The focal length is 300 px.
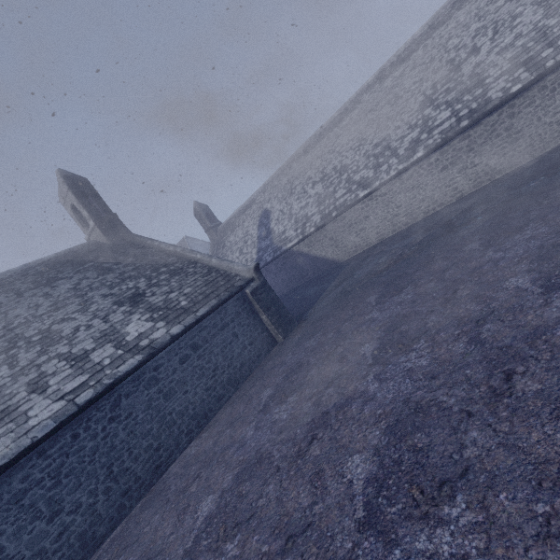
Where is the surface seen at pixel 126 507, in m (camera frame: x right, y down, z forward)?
(-3.82, 5.66, 7.40)

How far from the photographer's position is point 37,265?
13440 millimetres

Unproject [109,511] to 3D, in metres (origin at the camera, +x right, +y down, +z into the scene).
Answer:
(-4.11, 5.58, 7.18)

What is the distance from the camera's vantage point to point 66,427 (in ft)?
24.0

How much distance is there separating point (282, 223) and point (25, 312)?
16975mm

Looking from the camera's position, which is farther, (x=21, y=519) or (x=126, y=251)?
(x=126, y=251)

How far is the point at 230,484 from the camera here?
582 centimetres

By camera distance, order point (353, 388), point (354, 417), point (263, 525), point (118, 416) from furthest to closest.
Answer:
point (118, 416) → point (353, 388) → point (354, 417) → point (263, 525)

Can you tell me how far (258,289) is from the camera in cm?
1250

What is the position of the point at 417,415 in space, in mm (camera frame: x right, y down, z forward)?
(2058, 2027, 4398)

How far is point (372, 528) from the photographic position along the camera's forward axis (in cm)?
335

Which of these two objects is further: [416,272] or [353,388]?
[416,272]

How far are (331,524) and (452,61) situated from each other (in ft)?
66.7

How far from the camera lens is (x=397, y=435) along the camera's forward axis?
4317 millimetres

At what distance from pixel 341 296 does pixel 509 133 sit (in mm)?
10368

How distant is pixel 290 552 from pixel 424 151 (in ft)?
54.7

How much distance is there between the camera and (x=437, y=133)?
48.5 ft

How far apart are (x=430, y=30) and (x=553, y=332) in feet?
68.7

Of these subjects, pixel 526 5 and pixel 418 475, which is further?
pixel 526 5

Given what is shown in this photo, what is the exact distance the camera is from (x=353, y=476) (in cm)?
416

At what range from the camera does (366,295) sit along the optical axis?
10.9 metres

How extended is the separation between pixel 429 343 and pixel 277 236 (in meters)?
18.8

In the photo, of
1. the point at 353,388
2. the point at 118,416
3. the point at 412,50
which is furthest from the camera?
the point at 412,50
